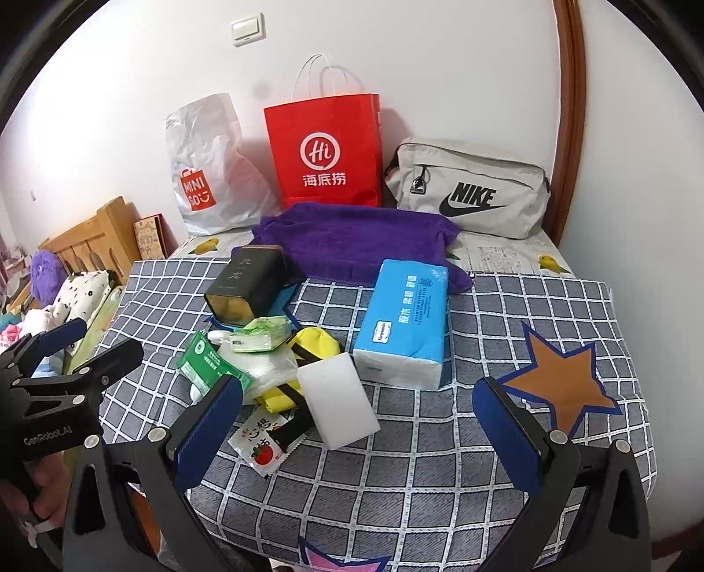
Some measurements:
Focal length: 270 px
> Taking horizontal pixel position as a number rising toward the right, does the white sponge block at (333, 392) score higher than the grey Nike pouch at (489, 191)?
No.
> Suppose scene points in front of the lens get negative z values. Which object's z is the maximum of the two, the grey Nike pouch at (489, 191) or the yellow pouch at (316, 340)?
The yellow pouch.
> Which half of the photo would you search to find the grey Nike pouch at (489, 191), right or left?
Right.
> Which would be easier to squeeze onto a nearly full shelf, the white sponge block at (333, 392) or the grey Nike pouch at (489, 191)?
The white sponge block.
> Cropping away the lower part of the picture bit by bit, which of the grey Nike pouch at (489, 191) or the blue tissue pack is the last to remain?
The grey Nike pouch.
